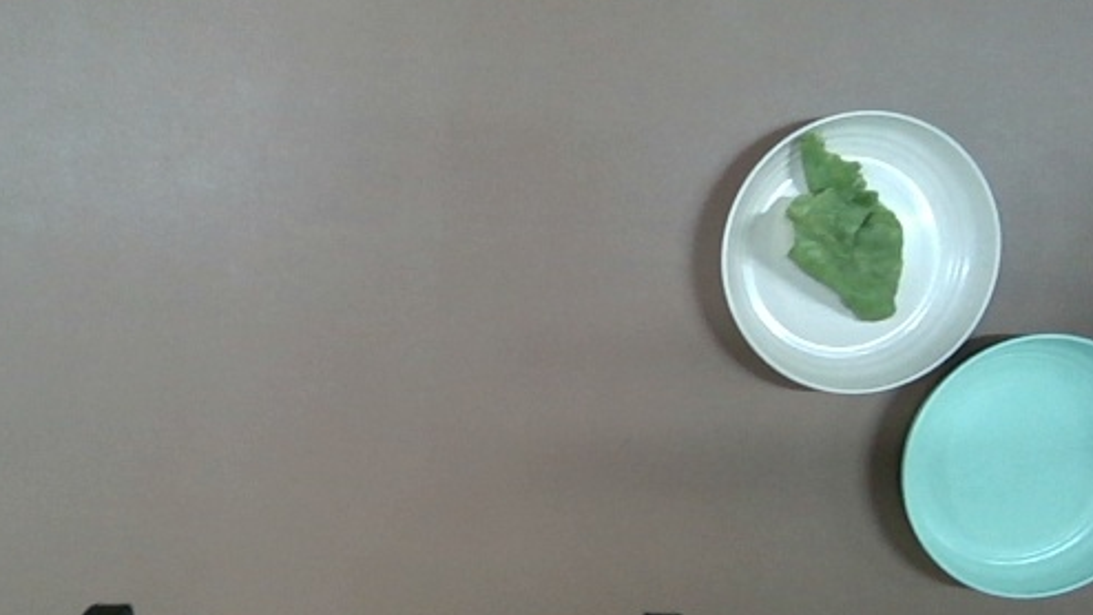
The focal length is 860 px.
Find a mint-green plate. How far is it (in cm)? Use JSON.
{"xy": [1023, 454], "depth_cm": 63.4}
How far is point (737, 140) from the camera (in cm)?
61.0
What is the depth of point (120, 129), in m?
0.60
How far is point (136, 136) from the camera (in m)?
0.60
